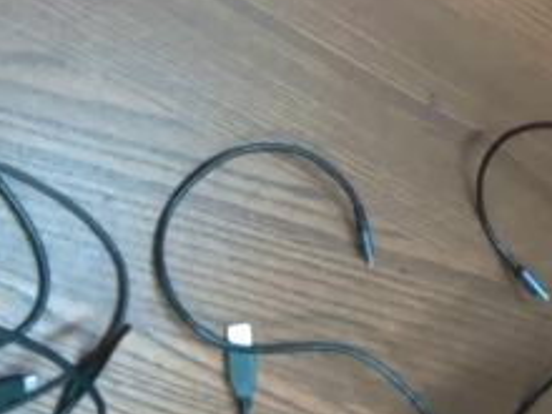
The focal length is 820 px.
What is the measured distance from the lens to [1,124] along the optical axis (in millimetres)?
449

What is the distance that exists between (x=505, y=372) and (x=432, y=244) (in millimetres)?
115

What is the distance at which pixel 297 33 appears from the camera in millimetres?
540

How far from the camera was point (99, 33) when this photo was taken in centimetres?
47.7

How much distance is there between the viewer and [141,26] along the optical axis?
49.0cm

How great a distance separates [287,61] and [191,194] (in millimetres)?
112

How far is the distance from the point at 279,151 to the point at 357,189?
2.52 inches

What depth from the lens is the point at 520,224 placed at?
2.050ft

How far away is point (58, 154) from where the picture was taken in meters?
0.46

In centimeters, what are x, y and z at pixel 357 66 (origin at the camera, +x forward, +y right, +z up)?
(56.2, 5.8, 9.8)

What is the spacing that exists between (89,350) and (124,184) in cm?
9.3

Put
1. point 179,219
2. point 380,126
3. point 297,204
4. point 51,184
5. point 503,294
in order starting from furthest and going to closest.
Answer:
point 503,294 > point 380,126 > point 297,204 > point 179,219 > point 51,184

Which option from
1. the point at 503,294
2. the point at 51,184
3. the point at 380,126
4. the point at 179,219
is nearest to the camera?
the point at 51,184

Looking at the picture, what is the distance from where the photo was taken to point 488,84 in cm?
61.9

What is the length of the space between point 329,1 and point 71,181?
0.709 feet

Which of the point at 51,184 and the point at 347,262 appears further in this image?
the point at 347,262

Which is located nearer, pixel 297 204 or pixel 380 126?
pixel 297 204

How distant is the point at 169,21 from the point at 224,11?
0.04m

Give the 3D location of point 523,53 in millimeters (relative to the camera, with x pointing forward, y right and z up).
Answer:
(642, 202, 124)

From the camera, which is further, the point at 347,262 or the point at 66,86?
the point at 347,262

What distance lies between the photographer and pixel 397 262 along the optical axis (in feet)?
1.86

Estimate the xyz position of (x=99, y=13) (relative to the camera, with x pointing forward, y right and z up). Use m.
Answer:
(0.478, -0.102, 0.113)

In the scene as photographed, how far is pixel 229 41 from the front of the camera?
51.6cm
